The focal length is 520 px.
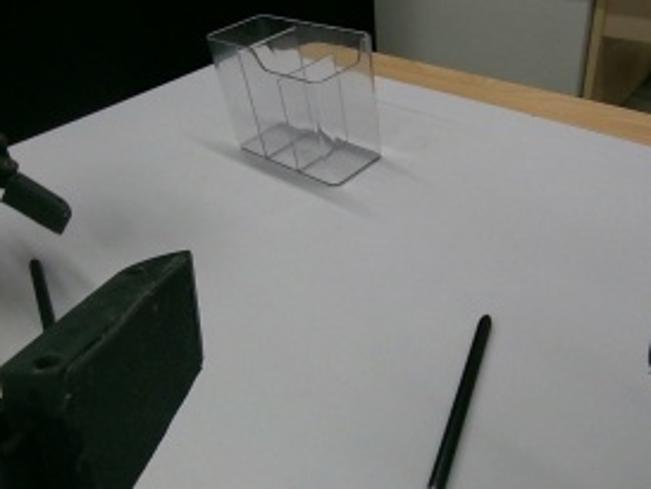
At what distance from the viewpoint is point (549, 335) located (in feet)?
0.862

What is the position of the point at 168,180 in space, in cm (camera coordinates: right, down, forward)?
(-13.1, -5.5, 45.2)

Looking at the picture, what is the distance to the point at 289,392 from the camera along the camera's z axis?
265 millimetres

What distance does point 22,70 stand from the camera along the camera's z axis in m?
1.035

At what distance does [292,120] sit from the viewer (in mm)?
393

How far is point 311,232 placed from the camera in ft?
1.197

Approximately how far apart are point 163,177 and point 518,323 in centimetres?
31.9

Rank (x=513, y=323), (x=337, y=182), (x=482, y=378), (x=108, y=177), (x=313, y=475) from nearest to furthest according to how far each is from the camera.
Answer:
(x=313, y=475)
(x=482, y=378)
(x=513, y=323)
(x=337, y=182)
(x=108, y=177)

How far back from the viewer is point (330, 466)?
230mm

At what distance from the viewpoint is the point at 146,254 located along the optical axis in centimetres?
37.5

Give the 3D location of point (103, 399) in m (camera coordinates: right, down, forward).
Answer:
(-0.027, 0.019, 0.067)

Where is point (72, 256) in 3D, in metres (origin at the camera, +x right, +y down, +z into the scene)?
(-0.178, 0.008, 0.387)

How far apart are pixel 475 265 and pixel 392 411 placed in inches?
4.39

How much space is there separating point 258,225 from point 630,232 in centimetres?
25.1

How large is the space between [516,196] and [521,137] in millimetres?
88

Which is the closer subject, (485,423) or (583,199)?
(485,423)

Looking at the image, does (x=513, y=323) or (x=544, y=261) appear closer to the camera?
(x=513, y=323)

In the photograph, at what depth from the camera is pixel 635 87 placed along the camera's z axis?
1.697m

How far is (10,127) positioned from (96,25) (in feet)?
0.868

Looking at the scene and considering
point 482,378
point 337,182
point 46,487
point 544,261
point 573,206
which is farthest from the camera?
point 337,182

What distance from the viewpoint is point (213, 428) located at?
0.257 meters

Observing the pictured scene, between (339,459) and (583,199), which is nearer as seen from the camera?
(339,459)

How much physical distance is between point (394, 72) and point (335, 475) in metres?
0.499
